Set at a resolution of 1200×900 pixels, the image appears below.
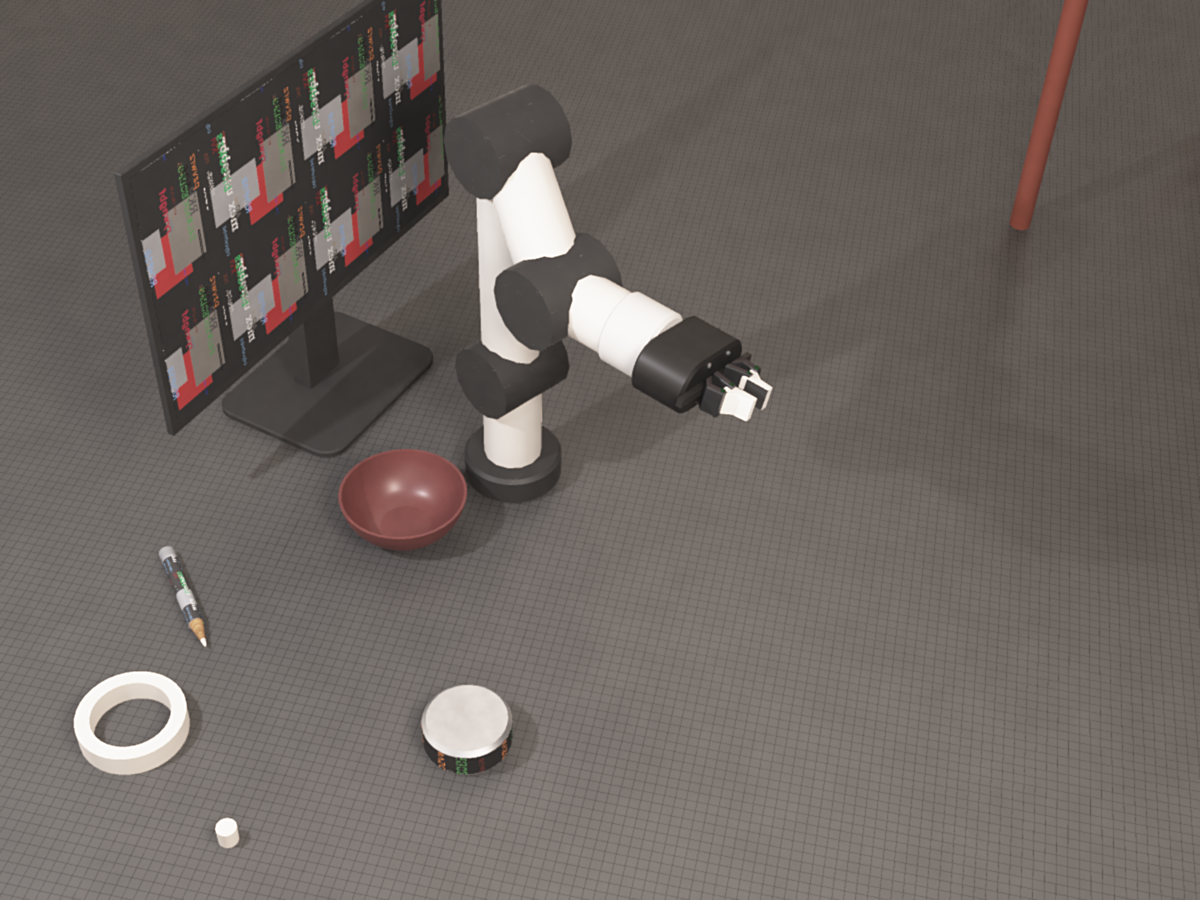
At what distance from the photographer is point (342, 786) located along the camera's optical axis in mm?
1491

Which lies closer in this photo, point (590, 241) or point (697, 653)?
point (590, 241)

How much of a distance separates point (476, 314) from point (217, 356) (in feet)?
1.386

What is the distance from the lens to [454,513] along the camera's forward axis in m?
1.722

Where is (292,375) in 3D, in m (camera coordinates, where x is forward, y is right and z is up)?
(1.898, -0.363, 0.088)

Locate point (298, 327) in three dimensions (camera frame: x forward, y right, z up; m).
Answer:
(1.823, -0.342, 0.139)

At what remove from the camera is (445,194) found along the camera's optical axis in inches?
77.82

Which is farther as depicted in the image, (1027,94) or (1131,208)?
(1027,94)

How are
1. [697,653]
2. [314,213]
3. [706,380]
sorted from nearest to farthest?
[706,380], [697,653], [314,213]

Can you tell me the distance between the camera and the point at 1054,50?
200.4 centimetres

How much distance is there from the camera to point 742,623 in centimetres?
165.1

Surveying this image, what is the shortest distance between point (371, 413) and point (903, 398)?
629 mm

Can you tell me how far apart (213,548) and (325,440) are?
189 mm

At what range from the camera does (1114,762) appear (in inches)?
60.57

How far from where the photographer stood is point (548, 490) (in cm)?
177.6

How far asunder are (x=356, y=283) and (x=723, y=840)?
918 mm

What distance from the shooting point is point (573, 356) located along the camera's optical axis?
195.5 centimetres
